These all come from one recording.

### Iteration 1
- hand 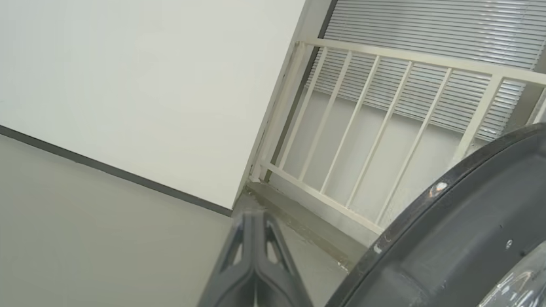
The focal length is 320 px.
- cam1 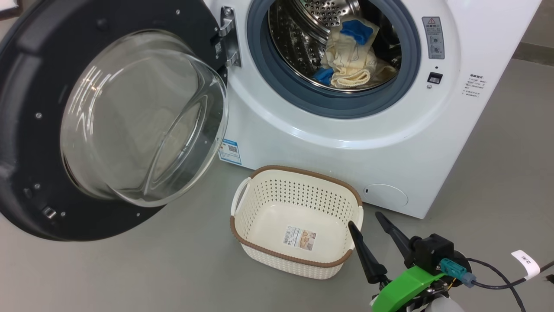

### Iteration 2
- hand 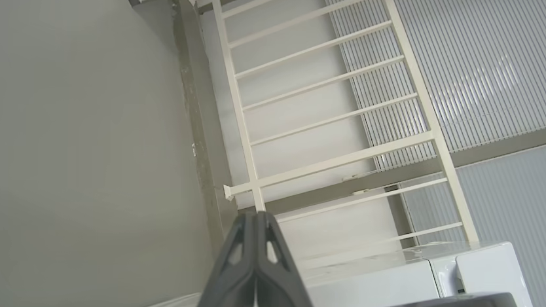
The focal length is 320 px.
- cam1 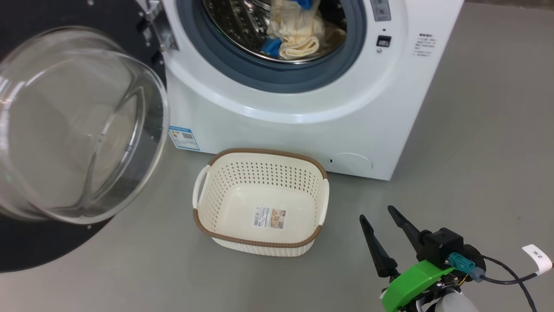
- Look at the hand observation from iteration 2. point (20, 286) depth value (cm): 53.5
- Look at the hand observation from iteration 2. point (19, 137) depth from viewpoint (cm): 61.8
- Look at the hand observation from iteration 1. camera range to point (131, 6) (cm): 120.9
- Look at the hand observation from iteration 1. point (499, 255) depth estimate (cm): 21.2
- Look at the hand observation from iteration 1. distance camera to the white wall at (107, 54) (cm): 124.0
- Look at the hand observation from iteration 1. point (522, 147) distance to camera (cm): 22.8
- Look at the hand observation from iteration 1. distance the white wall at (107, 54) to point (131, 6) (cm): 20.9
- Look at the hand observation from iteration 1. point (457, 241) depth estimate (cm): 20.3
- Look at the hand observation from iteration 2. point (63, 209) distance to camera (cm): 67.0
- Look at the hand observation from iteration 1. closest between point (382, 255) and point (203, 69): point (382, 255)
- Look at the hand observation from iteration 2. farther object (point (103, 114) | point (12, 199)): point (103, 114)
